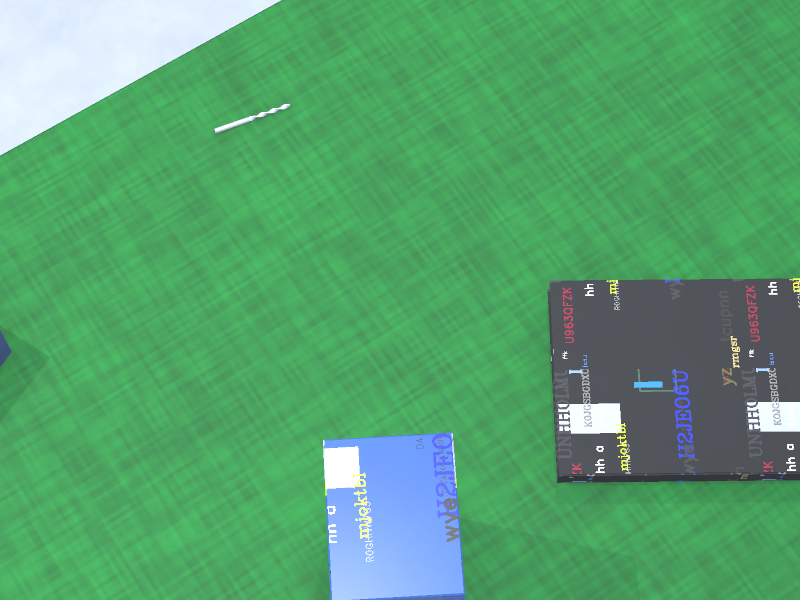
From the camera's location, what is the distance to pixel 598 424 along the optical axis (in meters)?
1.075

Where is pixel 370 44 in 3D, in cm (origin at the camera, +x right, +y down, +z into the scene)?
(-2.0, -17.5, 119.5)

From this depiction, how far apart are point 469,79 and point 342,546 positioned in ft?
1.333

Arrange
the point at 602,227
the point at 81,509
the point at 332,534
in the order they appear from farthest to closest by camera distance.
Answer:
1. the point at 602,227
2. the point at 81,509
3. the point at 332,534

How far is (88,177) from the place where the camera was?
115.4cm

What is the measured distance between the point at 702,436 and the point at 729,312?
0.280 ft

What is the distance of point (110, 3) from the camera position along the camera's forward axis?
2.262 m

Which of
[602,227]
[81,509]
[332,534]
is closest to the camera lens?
[332,534]

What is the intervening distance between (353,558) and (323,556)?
16.4 centimetres

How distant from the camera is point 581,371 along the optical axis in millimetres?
1088

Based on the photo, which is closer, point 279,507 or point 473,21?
point 279,507

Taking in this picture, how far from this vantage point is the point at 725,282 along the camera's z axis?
1.113 m

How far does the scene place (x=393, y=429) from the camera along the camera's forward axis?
1.088 m

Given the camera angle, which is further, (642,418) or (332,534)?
(642,418)

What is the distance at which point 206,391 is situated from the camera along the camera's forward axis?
43.16 inches

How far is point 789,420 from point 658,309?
0.349 feet

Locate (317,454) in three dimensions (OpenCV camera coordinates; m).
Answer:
(-0.051, 0.096, 1.081)

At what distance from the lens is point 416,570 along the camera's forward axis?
2.928ft

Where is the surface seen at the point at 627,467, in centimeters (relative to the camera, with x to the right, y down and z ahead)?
(13.9, 10.2, 106.4)

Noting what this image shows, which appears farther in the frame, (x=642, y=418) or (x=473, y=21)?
(x=473, y=21)

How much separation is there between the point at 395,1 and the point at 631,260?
0.249m

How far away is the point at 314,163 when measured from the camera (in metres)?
1.159

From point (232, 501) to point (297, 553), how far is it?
5.2 cm
